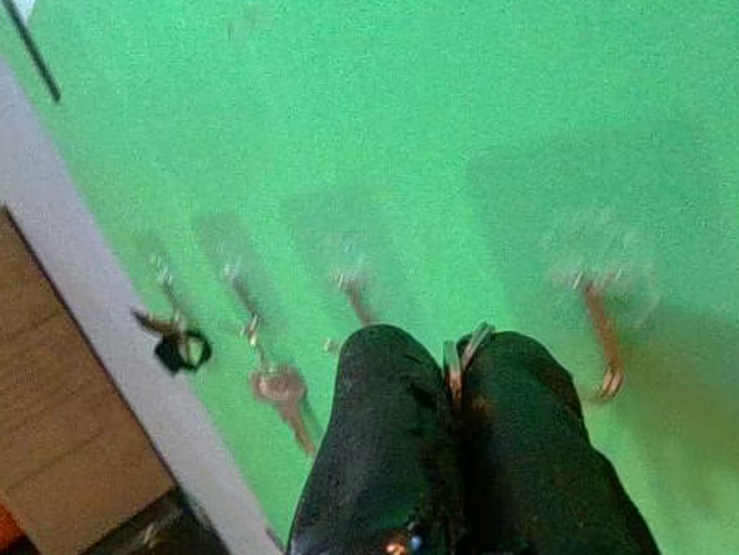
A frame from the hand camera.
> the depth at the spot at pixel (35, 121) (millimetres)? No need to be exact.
Approx. 450 millimeters.
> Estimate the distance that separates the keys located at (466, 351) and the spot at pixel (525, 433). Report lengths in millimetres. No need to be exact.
Approx. 28 millimeters.
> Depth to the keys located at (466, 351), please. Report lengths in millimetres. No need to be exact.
Approx. 98 millimeters.
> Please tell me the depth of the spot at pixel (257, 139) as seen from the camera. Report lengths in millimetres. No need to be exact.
Approx. 209 millimeters.
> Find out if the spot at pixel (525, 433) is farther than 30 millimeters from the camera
Yes.
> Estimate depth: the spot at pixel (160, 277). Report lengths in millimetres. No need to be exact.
Approx. 384 millimeters.
